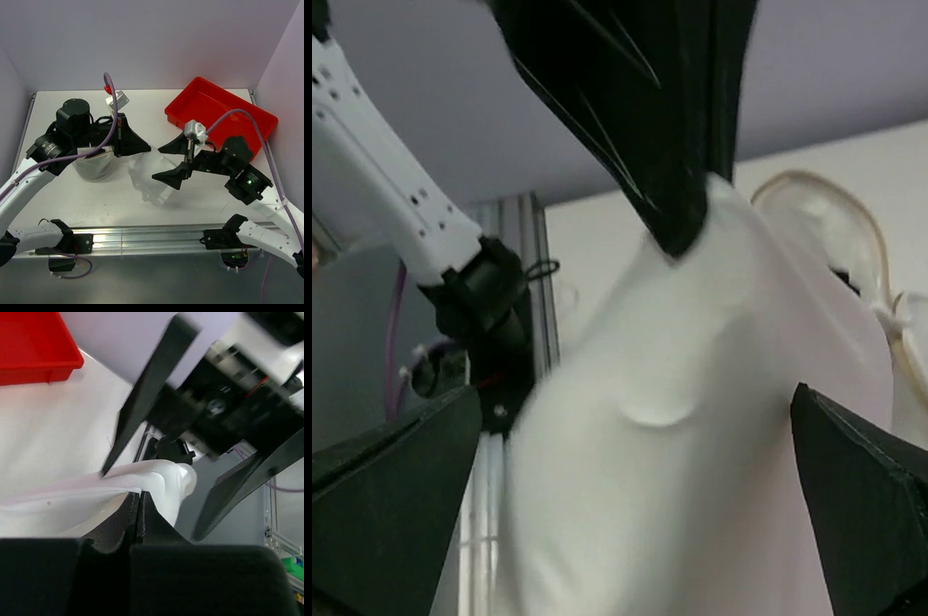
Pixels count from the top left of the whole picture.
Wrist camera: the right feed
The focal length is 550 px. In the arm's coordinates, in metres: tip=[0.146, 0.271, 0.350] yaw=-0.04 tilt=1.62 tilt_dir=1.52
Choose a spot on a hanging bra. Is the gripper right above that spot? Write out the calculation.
Hanging bra: at (683, 459)
Going straight down, the gripper lands at: (633, 398)
Offset right in the image ≈ 0.013 m
Offset up in the image ≈ -0.025 m
Image right, in the arm's axes = (cos(yaw), sin(yaw)) = (cos(-0.04), sin(-0.04)) = (0.999, -0.040)
Image up, in the arm's axes = (-sin(yaw), cos(yaw)) = (0.040, 0.999)
Move = offset right × image right + offset up × image up = 0.013 × (0.999, -0.040) + (-0.025) × (0.040, 0.999) = (0.012, -0.025) m
Target = tip + move = (0.146, 0.271) + (0.012, -0.025) = (0.158, 0.246) m
Distance to move = √(0.012² + (-0.025)²) = 0.028 m
Lined up (within 0.02 m)? 0.028 ≥ 0.02, so no
